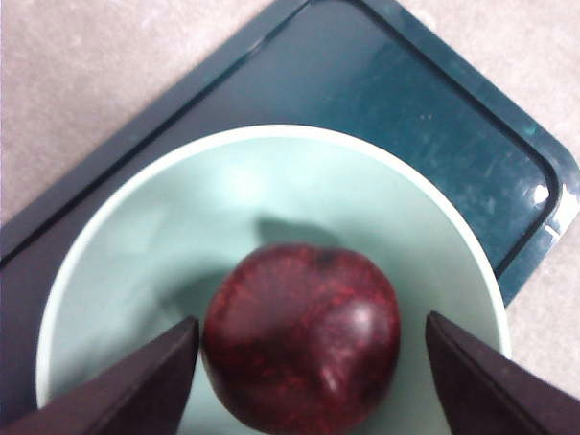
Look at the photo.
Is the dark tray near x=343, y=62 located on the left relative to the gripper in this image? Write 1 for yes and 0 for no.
0

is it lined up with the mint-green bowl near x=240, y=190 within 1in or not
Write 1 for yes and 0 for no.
0

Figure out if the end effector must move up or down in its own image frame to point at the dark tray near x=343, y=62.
Shift up, then it points at the dark tray near x=343, y=62.

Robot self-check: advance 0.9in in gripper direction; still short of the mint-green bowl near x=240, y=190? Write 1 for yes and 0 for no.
1

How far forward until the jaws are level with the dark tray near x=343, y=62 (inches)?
4.3in forward.

